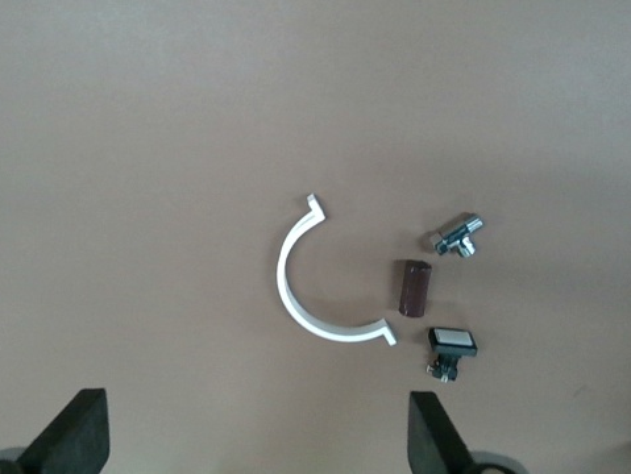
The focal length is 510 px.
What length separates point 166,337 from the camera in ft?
2.065

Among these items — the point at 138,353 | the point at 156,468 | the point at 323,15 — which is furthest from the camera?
the point at 156,468

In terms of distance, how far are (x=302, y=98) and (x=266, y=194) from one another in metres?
0.113

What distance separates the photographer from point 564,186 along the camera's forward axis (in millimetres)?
572

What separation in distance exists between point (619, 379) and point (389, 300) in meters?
0.302

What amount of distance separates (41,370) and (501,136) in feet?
2.063

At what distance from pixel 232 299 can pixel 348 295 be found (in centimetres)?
13.9

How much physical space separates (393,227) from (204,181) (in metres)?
0.220

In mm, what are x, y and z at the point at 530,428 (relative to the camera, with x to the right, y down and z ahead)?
(272, 243, 663)

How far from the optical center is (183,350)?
2.082ft

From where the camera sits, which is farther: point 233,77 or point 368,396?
point 368,396

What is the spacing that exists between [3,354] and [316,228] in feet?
1.439

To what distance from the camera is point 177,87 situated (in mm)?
543

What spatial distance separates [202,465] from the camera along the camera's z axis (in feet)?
2.243

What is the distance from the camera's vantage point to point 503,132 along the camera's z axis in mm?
555

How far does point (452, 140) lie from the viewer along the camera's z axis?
0.558m

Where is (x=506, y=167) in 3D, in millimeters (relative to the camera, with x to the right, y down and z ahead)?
(208, -76, 567)

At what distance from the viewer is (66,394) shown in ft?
2.147

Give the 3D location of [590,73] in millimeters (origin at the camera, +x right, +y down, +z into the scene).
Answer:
(285, -171, 538)

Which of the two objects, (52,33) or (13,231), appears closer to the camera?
(52,33)

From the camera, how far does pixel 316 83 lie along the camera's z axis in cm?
54.2

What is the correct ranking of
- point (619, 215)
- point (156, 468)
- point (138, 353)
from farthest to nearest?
point (156, 468) > point (138, 353) > point (619, 215)
